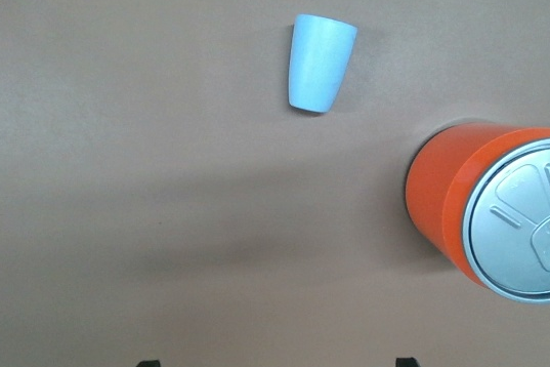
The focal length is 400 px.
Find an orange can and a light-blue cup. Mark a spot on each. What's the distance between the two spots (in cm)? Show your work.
Orange can: at (524, 205), depth ≈ 37.5 cm
Light-blue cup: at (322, 41), depth ≈ 47.1 cm
Difference across the image ≈ 27.4 cm
Depth difference = 47.1 − 37.5 = 9.6 cm
Straight-line distance = √(difference across the image² + depth difference²) = √(27.4² + 9.6²) = 29.0 cm
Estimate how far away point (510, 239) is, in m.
0.38
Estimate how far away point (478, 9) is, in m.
0.52
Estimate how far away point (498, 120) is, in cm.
55.2
